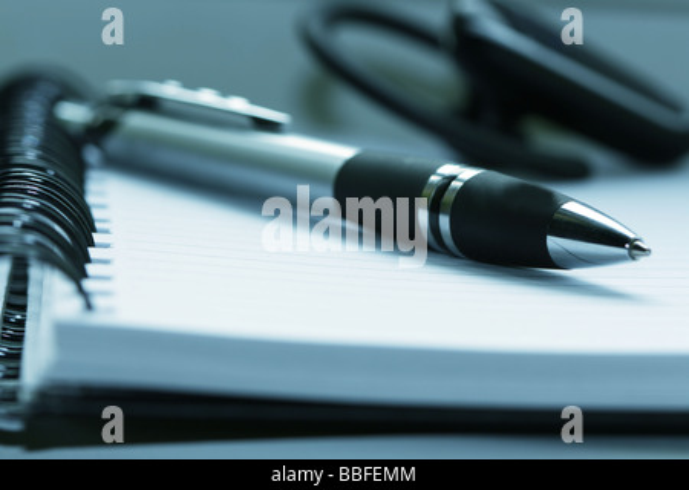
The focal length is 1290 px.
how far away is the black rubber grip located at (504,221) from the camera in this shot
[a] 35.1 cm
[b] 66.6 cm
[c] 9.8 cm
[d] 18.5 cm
d
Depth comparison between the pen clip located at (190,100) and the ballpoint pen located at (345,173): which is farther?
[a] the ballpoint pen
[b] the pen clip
b
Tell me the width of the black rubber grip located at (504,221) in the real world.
1.3 cm
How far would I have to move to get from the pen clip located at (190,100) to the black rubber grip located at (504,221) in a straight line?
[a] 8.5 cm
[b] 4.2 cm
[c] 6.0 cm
a
